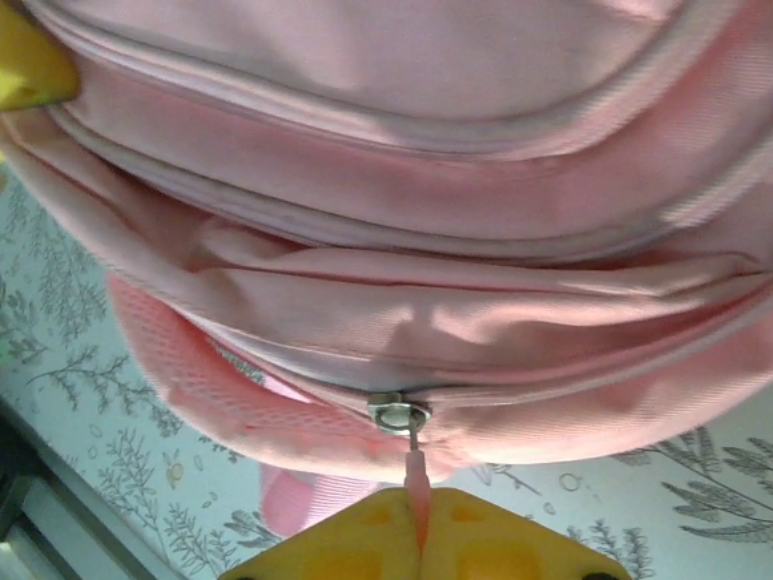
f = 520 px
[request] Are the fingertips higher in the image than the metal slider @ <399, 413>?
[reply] No
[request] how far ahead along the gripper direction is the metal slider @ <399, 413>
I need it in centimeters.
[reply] About 3.0 cm
